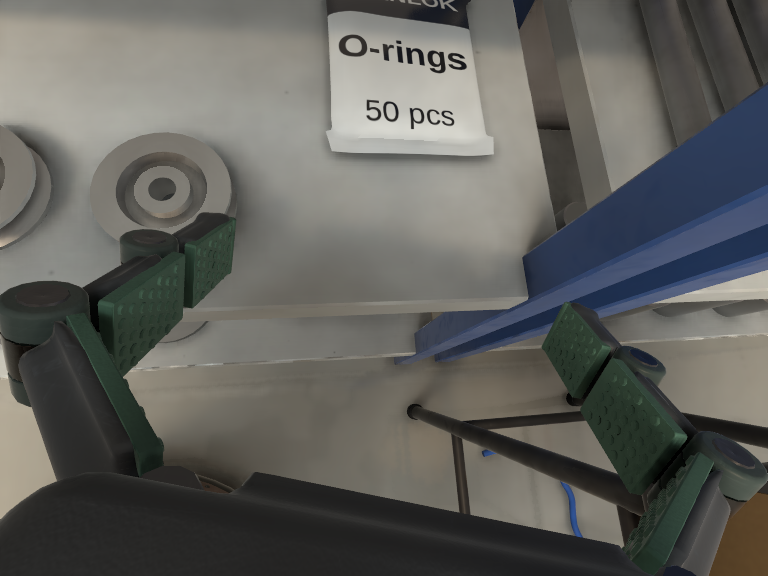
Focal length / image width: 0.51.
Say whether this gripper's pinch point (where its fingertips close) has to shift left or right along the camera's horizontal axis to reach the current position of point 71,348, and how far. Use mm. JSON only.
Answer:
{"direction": "left", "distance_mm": 67}

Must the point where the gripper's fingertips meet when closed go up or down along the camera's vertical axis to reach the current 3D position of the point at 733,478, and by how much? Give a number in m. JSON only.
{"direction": "down", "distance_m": 0.046}

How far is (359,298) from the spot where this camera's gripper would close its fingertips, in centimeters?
10.0

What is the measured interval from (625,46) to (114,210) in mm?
434

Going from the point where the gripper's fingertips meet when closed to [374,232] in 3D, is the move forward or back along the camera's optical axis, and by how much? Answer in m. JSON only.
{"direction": "forward", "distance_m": 0.111}

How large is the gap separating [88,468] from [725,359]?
1.22m

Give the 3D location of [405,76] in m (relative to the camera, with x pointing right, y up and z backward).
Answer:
(0.016, 0.162, -0.308)

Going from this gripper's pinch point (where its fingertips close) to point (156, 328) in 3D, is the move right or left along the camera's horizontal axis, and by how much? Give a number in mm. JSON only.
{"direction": "left", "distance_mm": 72}

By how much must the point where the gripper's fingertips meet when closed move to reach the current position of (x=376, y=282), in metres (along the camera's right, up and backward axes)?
(-0.011, 0.003, -0.101)

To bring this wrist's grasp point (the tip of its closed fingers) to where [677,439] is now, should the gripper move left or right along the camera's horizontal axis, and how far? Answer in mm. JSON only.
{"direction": "right", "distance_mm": 70}

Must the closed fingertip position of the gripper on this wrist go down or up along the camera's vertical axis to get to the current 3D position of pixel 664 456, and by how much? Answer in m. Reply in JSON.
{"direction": "down", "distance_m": 0.046}

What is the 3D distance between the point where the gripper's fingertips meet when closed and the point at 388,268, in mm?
106

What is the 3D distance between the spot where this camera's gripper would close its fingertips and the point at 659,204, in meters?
0.12

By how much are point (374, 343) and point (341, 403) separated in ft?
0.73

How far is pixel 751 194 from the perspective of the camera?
0.452 ft

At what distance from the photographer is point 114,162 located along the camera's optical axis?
0.25 m

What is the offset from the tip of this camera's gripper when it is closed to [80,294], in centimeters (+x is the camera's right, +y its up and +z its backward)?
(-7.5, -0.2, 7.8)

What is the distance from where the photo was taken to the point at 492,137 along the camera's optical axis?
30.8 centimetres

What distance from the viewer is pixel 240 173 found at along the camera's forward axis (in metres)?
0.28

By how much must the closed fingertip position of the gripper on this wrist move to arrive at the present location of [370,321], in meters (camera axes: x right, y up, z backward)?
(-0.027, -0.053, -0.461)
